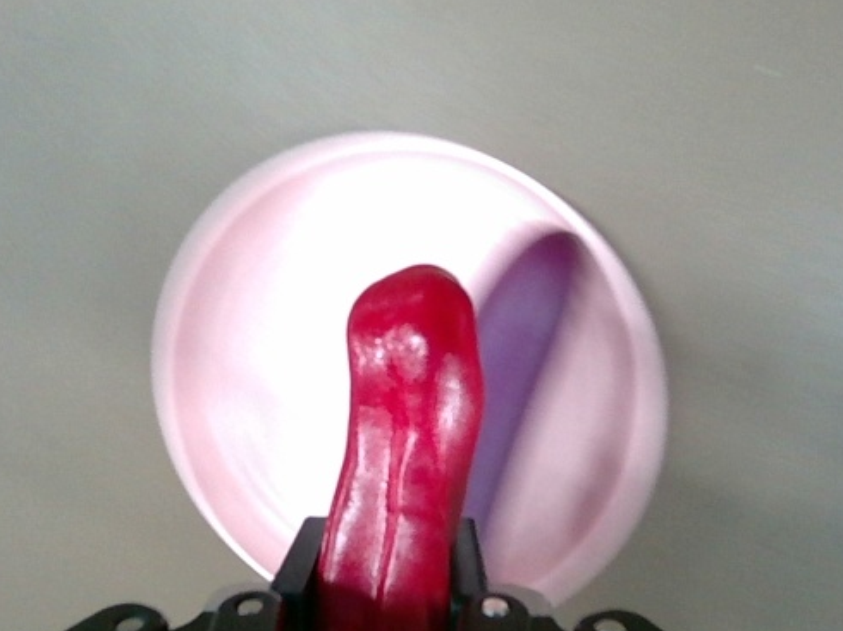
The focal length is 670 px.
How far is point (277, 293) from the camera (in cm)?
27.8
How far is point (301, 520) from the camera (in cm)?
29.7
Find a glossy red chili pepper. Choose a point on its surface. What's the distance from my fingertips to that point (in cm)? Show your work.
Where the fingertips would meet: at (388, 582), depth ≈ 16.4 cm
Glossy red chili pepper: at (415, 413), depth ≈ 12.5 cm
Forward = object depth - fingertip depth = 12.5 - 16.4 = -3.9 cm
Right of the fingertips ≈ 0.8 cm
Down from the fingertips ≈ -4.7 cm
Distance = √(forward² + right² + down²) = √((-3.9)² + 0.8² + (-4.7)²) = 6.2 cm
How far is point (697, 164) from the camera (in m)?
0.25
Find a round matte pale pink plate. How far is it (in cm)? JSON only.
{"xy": [339, 212], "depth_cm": 26.4}
